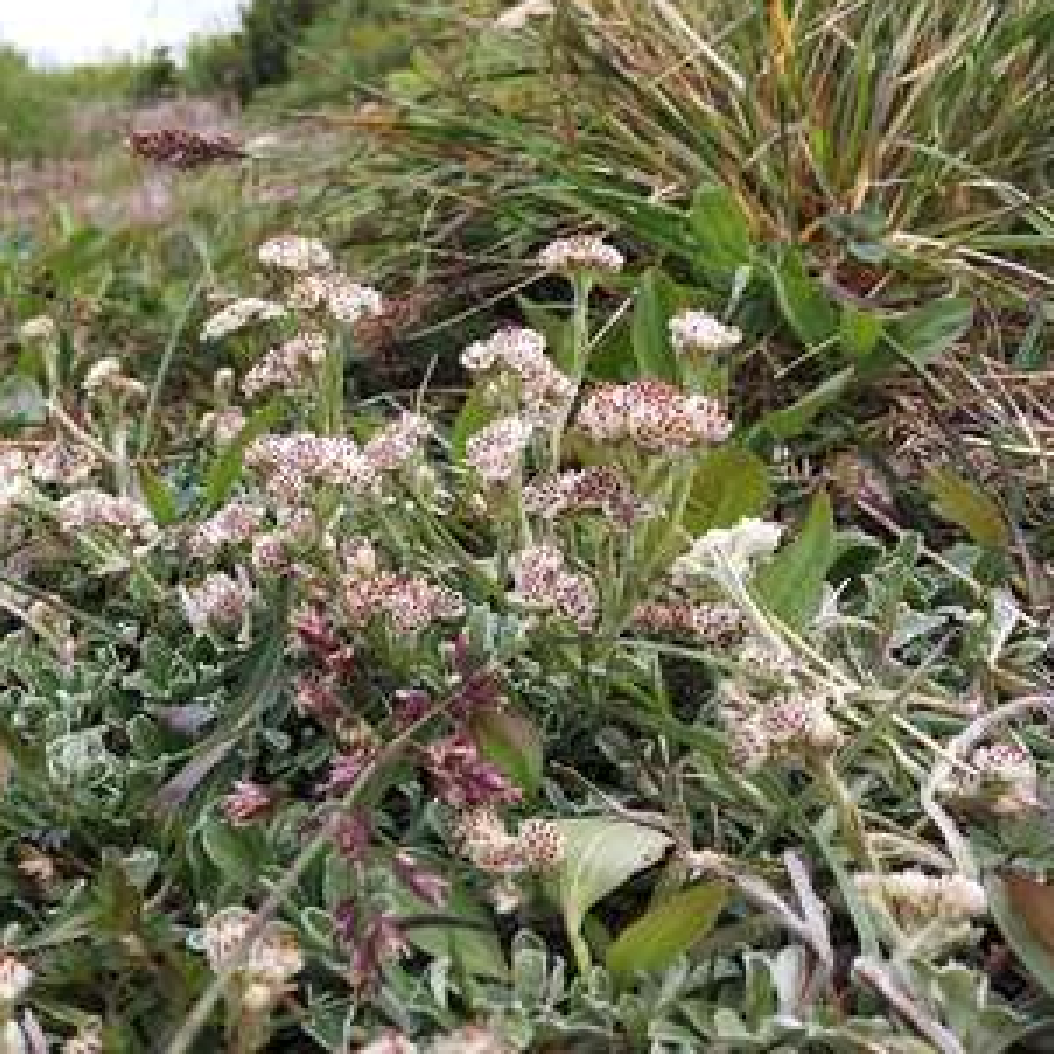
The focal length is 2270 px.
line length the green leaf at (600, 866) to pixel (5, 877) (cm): 9
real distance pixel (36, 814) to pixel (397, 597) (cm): 7
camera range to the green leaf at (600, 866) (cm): 33
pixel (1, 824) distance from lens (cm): 35
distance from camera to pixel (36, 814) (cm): 35
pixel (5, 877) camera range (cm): 34
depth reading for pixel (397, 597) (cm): 35
